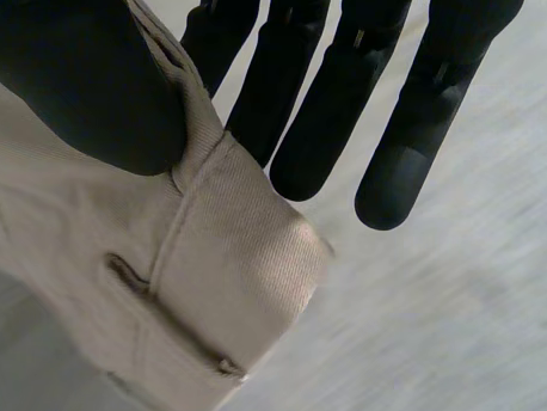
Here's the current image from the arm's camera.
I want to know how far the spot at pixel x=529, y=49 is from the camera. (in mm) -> approximately 573 mm
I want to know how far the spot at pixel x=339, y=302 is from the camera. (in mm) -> approximately 502 mm
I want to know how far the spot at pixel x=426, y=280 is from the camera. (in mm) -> approximately 503 mm
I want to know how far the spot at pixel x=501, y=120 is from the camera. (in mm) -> approximately 551 mm
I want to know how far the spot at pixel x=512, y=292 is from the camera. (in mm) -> approximately 494 mm
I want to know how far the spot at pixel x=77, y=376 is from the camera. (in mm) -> approximately 492 mm
